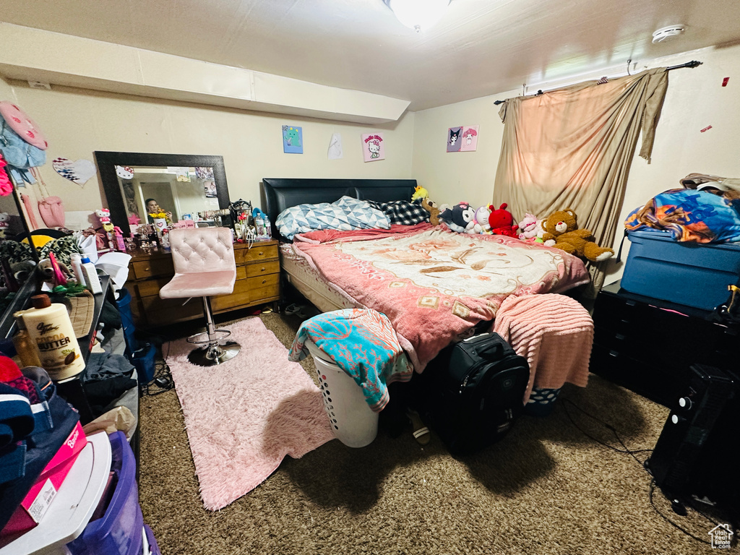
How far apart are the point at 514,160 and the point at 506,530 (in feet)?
10.3

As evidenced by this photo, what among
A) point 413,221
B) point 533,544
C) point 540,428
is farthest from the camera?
point 413,221

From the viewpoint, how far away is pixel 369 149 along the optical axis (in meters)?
3.96

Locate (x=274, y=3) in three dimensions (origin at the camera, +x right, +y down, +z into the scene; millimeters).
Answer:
(-523, -1504, 1616)

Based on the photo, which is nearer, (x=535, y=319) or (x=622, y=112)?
(x=535, y=319)

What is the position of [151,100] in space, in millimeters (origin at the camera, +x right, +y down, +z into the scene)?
(-1941, -1569, 2609)

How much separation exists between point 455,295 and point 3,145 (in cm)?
323

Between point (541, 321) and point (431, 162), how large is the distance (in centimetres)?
317

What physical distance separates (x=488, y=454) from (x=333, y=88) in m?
3.45

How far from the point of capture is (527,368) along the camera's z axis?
1.45 metres

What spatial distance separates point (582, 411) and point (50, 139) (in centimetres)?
429

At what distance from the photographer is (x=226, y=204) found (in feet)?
10.1

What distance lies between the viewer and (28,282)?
1.30 metres

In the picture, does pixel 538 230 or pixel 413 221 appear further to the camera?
pixel 413 221

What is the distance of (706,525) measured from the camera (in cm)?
123

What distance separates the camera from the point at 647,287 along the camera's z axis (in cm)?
196

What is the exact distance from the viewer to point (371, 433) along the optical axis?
1.56 meters

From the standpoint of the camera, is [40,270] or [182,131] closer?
[40,270]

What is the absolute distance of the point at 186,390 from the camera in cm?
197

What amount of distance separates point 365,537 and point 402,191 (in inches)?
148

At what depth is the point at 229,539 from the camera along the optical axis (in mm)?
1175

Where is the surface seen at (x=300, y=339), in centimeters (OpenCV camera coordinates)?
(-35, 31, 147)

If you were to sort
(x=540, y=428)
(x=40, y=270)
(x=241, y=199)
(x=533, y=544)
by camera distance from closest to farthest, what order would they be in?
(x=533, y=544) < (x=40, y=270) < (x=540, y=428) < (x=241, y=199)
